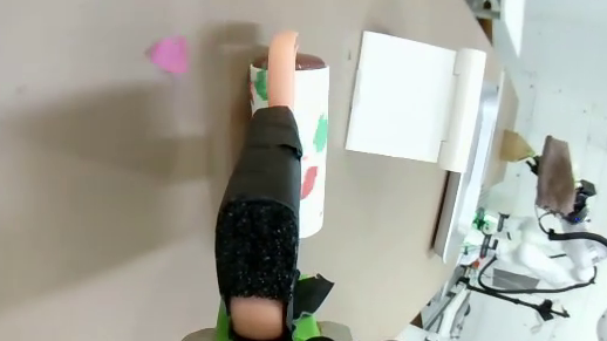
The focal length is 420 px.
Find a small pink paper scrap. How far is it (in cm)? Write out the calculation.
Pixel: (168, 53)
Edges: (167, 36), (167, 72)
Apparent size = 72 - 36 = 36 px
True size ≈ 1.7 cm
Distance = focal length * true size / apparent size = 420 * 1.7 / 36 = 19.8 cm
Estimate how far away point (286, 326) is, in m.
0.110
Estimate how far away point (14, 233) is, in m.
0.146
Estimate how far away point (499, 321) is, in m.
3.656
